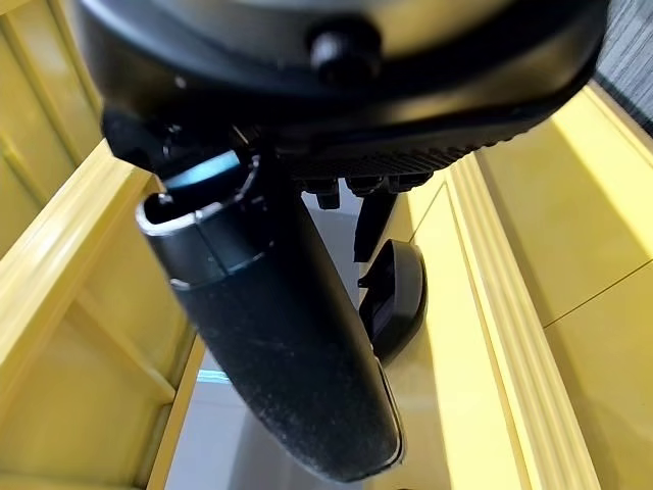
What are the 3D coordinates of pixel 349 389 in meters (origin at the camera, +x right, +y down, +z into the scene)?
(0.005, 0.029, 0.067)

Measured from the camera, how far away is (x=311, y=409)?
0.066 metres

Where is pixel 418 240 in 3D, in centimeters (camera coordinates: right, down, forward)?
(12.2, -2.0, 40.5)

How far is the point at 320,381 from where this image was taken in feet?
0.211

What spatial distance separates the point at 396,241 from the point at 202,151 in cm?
34.1

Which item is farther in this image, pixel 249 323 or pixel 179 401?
pixel 179 401

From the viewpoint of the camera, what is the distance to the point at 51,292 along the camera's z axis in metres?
0.225

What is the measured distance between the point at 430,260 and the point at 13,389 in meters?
0.374

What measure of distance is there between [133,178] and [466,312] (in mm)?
340

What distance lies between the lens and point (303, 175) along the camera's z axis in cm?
7.1

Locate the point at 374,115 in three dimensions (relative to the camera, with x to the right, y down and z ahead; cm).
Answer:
(0.8, -2.3, 5.2)

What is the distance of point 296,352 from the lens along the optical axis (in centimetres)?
6.1

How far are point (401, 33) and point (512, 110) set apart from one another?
0.025 metres

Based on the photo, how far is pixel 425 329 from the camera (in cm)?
34.4

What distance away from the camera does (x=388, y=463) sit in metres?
0.081

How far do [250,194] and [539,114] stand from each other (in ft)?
0.174

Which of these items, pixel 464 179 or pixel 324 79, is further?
pixel 464 179

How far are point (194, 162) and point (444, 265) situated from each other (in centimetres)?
30.9

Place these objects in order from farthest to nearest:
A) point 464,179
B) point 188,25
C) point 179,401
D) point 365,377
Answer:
point 179,401 → point 464,179 → point 365,377 → point 188,25

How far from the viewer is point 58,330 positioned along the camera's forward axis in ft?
0.786

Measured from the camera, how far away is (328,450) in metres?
0.071

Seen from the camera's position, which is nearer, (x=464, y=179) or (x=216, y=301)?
(x=216, y=301)

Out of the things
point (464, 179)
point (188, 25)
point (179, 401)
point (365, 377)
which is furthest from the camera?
point (179, 401)
